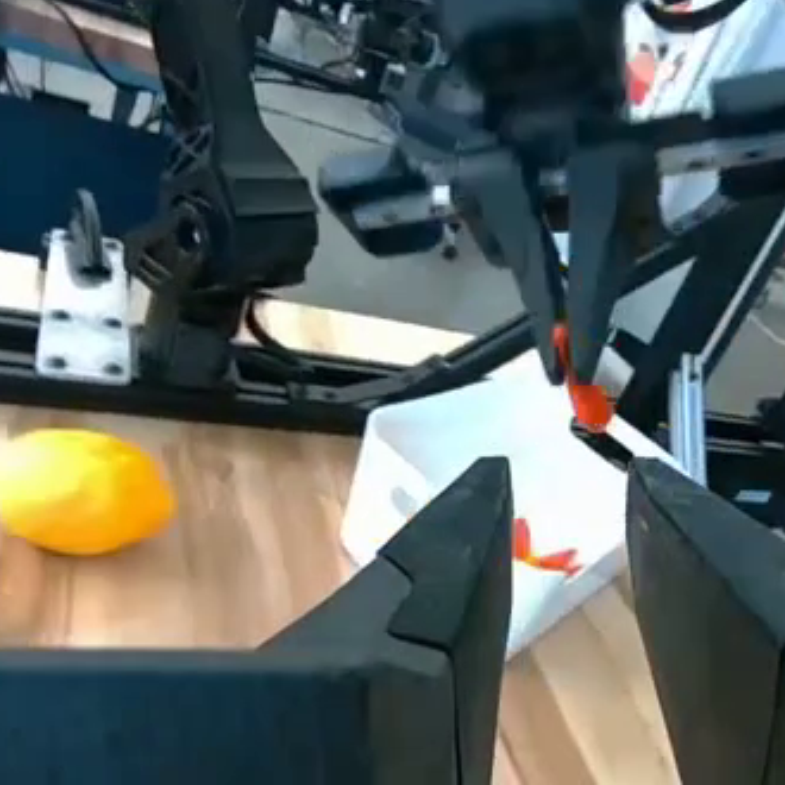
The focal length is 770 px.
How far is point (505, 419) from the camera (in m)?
0.53
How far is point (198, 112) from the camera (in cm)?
43.0
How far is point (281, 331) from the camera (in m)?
0.61
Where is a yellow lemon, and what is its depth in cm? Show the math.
Location: (77, 486)
Edges: (80, 431), (80, 555)
Apparent span = 555 - 431 = 124 px
Real span ≈ 5.7 cm
Distance from the camera = focal length × real span / apparent span = 770 × 5.7 / 124 = 35.4 cm
